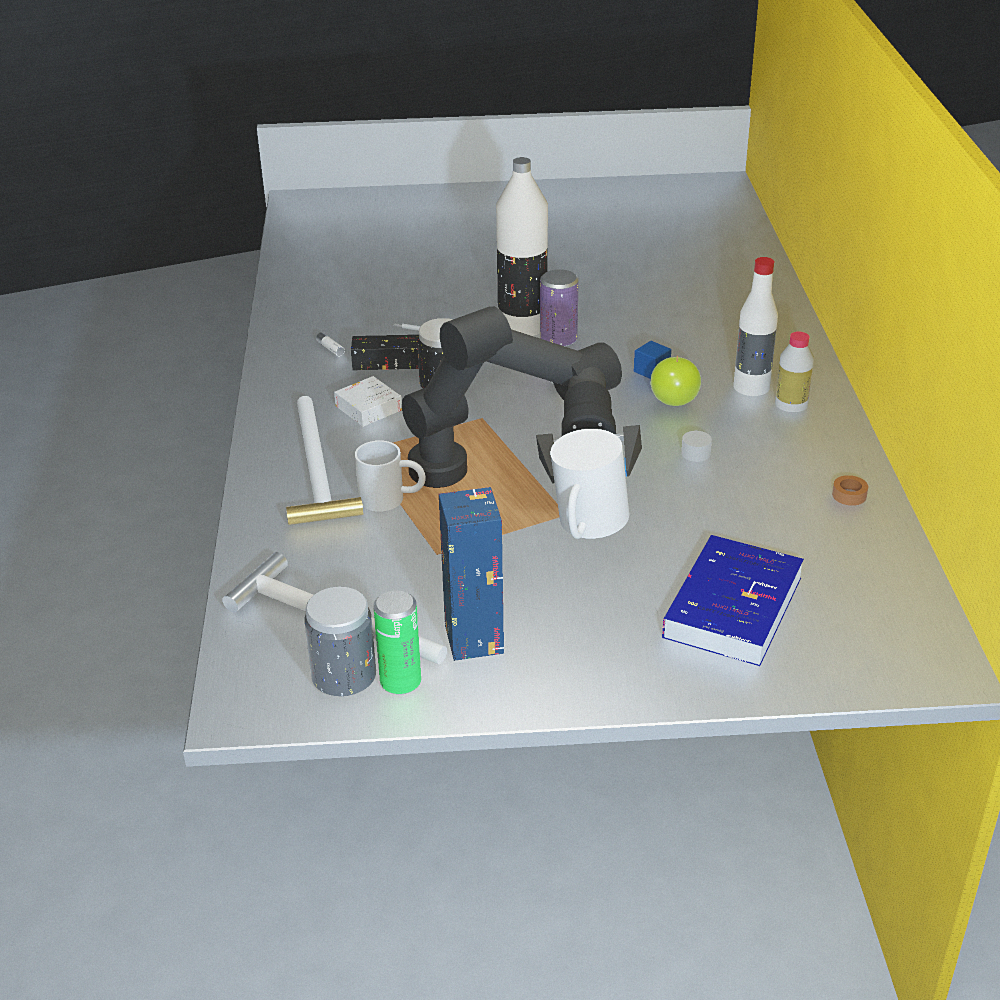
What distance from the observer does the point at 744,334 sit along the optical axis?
91.40 inches

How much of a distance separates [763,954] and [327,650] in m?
1.060

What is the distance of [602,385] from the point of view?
1.979 m

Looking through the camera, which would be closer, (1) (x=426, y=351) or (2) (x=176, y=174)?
(1) (x=426, y=351)

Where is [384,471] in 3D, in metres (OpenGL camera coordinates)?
(-0.168, 0.041, -2.093)

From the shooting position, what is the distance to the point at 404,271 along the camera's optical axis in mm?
2752

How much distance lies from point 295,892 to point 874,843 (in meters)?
0.991

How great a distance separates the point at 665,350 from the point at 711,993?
3.457ft

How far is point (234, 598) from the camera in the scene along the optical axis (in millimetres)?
1941

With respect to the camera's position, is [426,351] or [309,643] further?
[426,351]

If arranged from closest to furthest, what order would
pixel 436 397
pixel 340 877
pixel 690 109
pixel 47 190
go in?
1. pixel 436 397
2. pixel 340 877
3. pixel 690 109
4. pixel 47 190

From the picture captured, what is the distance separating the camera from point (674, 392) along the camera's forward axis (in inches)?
91.00

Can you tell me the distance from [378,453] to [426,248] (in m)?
0.803

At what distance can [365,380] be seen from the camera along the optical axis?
7.806 feet

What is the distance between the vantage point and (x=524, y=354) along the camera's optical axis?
197.5cm

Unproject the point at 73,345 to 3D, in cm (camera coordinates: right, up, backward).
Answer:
(-119.6, 43.3, -403.9)

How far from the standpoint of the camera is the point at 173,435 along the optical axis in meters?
3.664

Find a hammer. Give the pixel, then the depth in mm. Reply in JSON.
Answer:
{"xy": [318, 477], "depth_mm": 2164}
